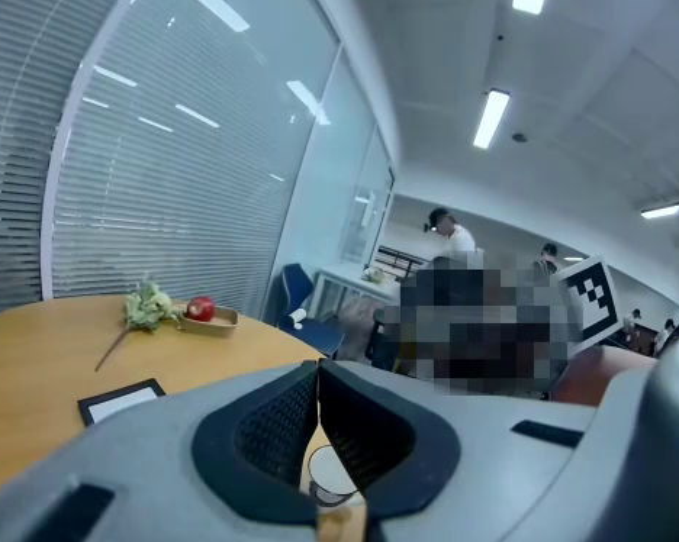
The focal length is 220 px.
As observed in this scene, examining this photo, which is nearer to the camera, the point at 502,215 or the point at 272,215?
the point at 272,215

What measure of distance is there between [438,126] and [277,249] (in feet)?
11.148

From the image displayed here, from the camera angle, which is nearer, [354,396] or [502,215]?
[354,396]

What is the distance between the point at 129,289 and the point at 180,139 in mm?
552

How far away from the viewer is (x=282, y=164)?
1.069 metres

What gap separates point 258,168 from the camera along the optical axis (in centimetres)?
92.8

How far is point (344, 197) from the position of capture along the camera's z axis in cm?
201.2

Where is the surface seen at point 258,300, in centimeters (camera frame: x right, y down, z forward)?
(-50.2, 19.4, 131.6)

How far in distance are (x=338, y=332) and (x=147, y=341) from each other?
50.99 inches

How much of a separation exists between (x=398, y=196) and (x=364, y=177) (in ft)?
6.596

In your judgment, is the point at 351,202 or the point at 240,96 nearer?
the point at 240,96

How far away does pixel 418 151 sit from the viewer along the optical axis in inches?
146.59

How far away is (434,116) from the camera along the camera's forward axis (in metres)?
2.760

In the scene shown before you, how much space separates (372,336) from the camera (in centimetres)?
147.6

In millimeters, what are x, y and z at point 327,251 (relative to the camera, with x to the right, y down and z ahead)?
(-113, -182, 2036)

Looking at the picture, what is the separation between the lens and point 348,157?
1.797 meters

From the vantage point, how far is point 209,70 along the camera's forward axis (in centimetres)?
50.4

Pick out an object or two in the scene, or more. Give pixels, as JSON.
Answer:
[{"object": "cup", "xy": [331, 476]}]
